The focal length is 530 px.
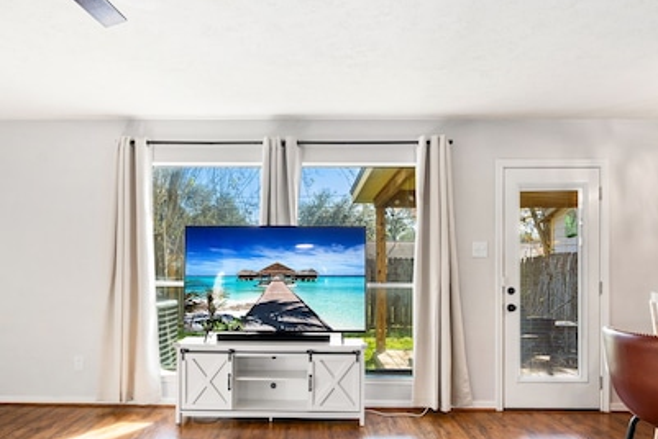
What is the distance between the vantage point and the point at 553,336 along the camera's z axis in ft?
14.6

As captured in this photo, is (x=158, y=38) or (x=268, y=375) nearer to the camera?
(x=158, y=38)

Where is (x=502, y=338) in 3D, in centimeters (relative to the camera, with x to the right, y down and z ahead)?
(144, 99, 440)

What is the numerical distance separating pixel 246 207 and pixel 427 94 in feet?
5.70

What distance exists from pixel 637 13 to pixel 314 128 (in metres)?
2.42

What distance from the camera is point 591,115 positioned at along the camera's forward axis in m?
4.44

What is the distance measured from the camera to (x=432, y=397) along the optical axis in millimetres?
4198

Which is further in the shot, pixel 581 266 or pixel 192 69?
pixel 581 266

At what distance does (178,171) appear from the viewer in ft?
15.0

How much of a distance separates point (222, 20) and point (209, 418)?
283cm

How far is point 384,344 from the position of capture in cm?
452

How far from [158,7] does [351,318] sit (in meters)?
2.53

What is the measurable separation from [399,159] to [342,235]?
0.88 m

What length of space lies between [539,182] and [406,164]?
1.11 m

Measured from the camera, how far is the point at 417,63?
10.8ft

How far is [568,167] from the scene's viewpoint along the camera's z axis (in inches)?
180

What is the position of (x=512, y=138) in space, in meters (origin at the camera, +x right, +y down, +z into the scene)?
(1.52, -0.66, 4.58)

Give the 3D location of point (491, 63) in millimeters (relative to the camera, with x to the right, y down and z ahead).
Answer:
(962, -923, 3312)

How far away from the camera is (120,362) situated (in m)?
4.21

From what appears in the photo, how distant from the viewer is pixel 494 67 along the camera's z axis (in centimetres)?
339
